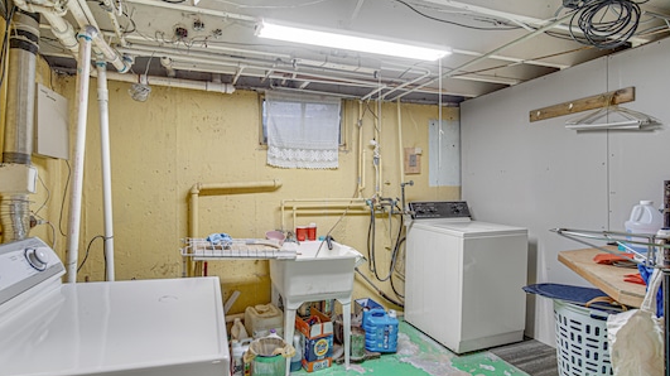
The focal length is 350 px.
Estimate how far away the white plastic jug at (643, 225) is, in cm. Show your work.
Edge pixels: (653, 202), (627, 246)
Real size: about 29.4 cm
Size in the image = sqrt((653 - 627)^2 + (246 - 202)^2) = 51 px
Distance = focal length * real size / size in the image = 350 * 29.4 / 51 = 201.8 cm
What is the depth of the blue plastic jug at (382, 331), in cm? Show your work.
Edge pixels: (382, 308), (382, 354)
Real size: about 36.9 cm
Size in the image = 354 - 308 = 46 px
Distance = focal length * real size / size in the image = 350 * 36.9 / 46 = 280.8 cm
